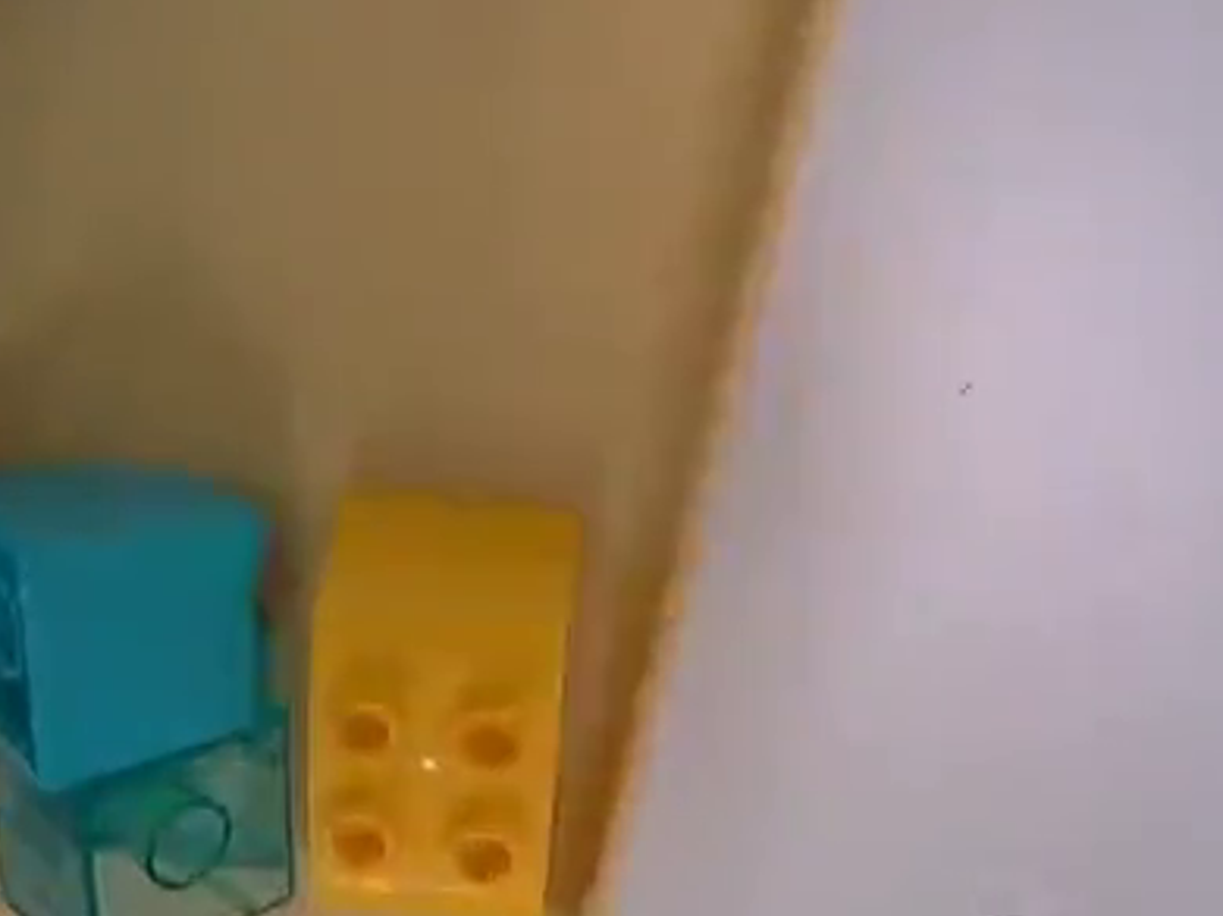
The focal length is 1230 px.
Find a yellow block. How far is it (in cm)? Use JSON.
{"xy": [446, 697], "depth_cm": 15.5}
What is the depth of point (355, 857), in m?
0.162
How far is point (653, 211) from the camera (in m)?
0.153
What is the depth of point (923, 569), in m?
0.168
